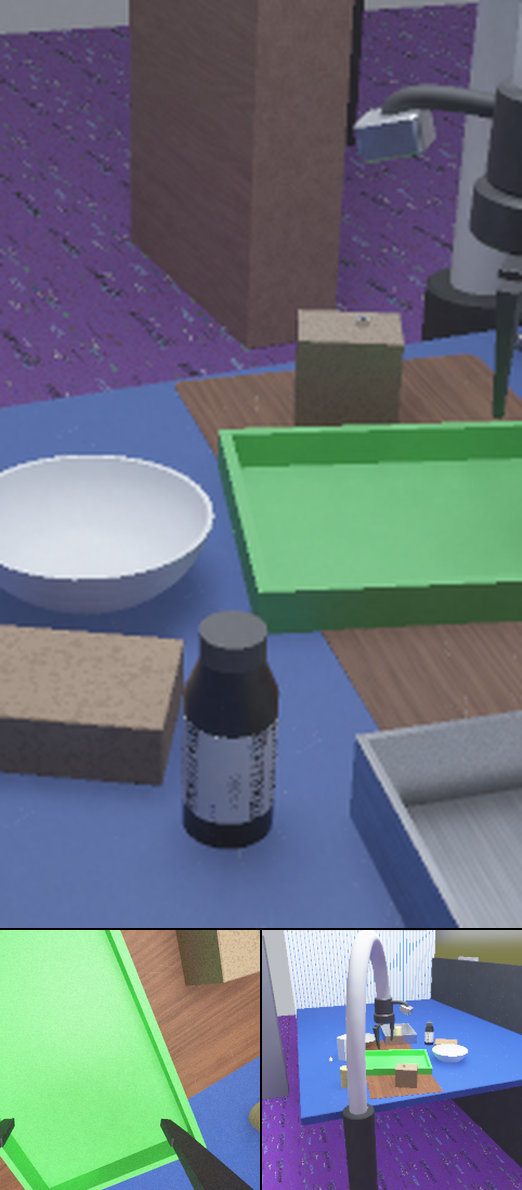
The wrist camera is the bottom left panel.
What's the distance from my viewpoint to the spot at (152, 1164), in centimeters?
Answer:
24.6 cm
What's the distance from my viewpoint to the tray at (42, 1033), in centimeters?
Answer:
21.0 cm
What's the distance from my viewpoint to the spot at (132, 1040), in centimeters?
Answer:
22.8 cm
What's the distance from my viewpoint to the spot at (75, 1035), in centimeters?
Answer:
21.7 cm
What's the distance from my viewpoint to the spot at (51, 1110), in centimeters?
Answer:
23.5 cm
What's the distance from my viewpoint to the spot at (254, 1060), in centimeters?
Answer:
26.0 cm
